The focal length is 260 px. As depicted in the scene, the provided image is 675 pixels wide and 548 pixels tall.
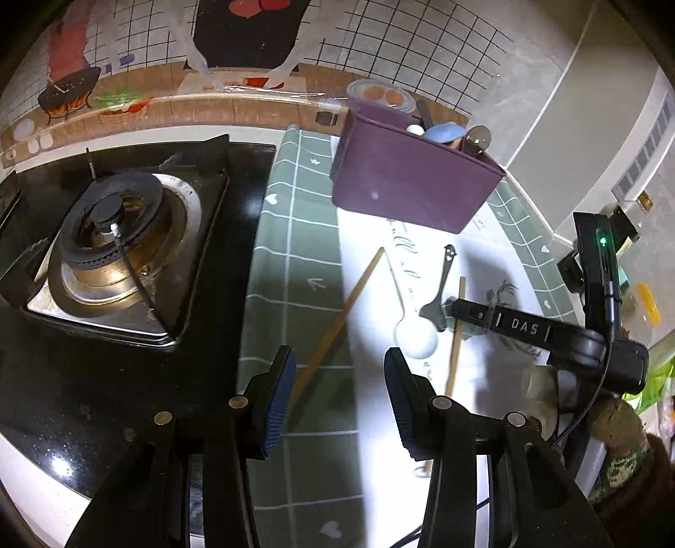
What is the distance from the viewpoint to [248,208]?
0.780ft

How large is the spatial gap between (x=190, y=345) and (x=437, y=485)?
16.7 cm

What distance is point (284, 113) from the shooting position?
13.29 inches

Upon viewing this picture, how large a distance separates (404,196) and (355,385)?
19.9cm

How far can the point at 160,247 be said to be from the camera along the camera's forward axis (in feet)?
0.603

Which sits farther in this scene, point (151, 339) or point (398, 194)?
point (398, 194)

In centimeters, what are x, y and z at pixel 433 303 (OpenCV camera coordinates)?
(9.2, 1.8, 24.0)

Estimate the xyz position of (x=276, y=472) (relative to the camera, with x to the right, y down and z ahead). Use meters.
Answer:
(-0.038, 0.116, 0.126)

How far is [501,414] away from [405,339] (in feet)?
0.418

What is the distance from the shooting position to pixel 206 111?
12.13 inches

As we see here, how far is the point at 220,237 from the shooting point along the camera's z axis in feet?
0.688

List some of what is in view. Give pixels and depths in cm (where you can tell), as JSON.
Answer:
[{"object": "white spoon", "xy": [415, 337], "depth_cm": 21.3}, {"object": "green checked cloth", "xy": [295, 261], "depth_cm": 21.9}, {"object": "purple bin", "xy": [413, 181], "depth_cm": 24.7}, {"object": "metal spoon", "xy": [438, 295], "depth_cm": 24.7}, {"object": "gas stove", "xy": [114, 253]}, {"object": "white mat", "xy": [371, 485], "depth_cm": 13.7}]

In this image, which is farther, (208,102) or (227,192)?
(208,102)

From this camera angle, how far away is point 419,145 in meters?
0.211

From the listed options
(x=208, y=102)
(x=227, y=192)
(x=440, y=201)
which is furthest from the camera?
(x=208, y=102)

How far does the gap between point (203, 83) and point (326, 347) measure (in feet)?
1.394

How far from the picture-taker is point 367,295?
22.4 cm

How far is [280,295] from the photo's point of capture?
19.6 cm
